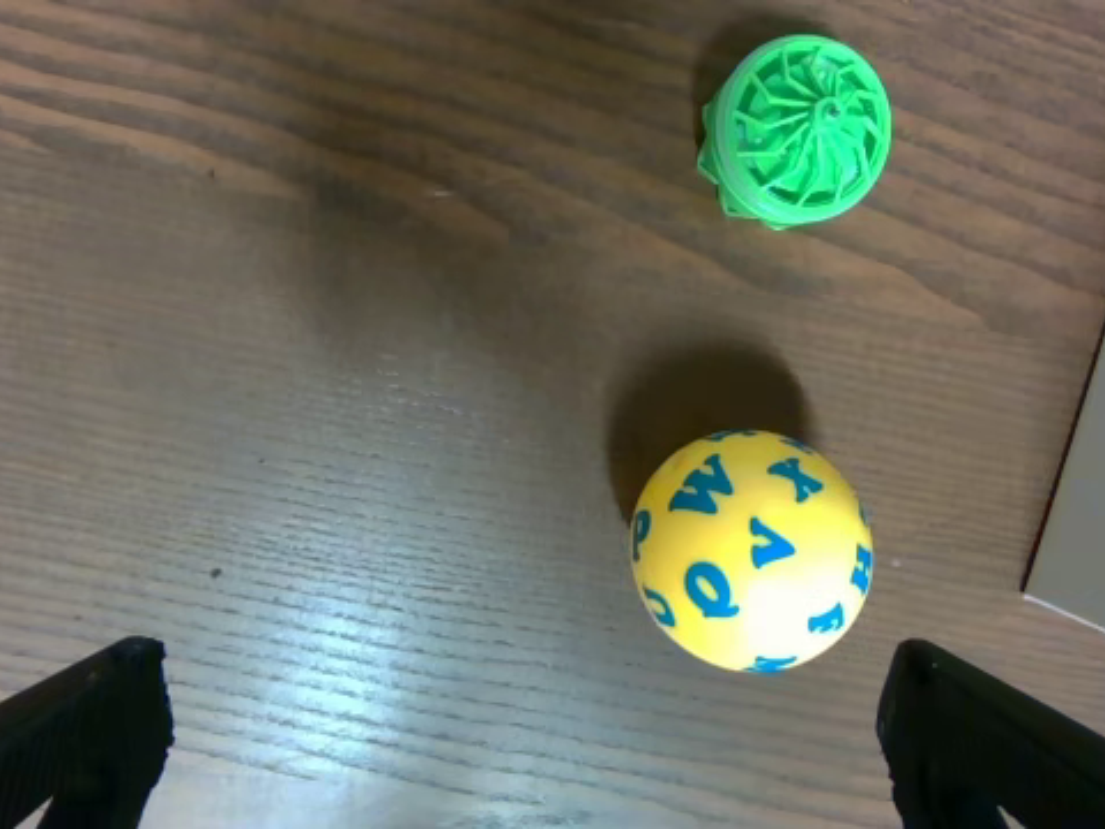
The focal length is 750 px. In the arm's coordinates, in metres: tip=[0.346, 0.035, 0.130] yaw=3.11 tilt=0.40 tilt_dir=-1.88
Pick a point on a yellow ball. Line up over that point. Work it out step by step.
Yellow ball: at (751, 537)
Spot straight below the gripper: (458, 492)
Gap right in the image ≈ 0.068 m
Gap up in the image ≈ -0.001 m
Image right, in the arm's axes = (cos(yaw), sin(yaw)) = (cos(3.11), sin(3.11)) = (-1.000, 0.032)
Image up, in the arm's axes = (-sin(yaw), cos(yaw)) = (-0.032, -1.000)
Move = gap right × image right + gap up × image up = 0.068 × (-1.000, 0.032) + (-0.001) × (-0.032, -1.000) = (-0.068, 0.003) m
Goal = tip + move = (0.346, 0.035) + (-0.068, 0.003) = (0.278, 0.038) m
Distance to move = √((-0.068)² + 0.003²) = 0.068 m
Lined up before the move (within 0.02 m)? 0.068 ≥ 0.02, so no
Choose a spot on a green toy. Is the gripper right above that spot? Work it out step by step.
Green toy: at (797, 116)
Spot straight below the gripper: (458, 492)
Gap right in the image ≈ 0.091 m
Gap up in the image ≈ 0.110 m
Image right, in the arm's axes = (cos(yaw), sin(yaw)) = (cos(3.11), sin(3.11)) = (-1.000, 0.032)
Image up, in the arm's axes = (-sin(yaw), cos(yaw)) = (-0.032, -1.000)
Move = gap right × image right + gap up × image up = 0.091 × (-1.000, 0.032) + 0.110 × (-0.032, -1.000) = (-0.095, -0.107) m
Goal = tip + move = (0.346, 0.035) + (-0.095, -0.107) = (0.251, -0.072) m
Distance to move = √((-0.095)² + (-0.107)²) = 0.143 m
Lined up (within 0.02 m)? 0.143 ≥ 0.02, so no
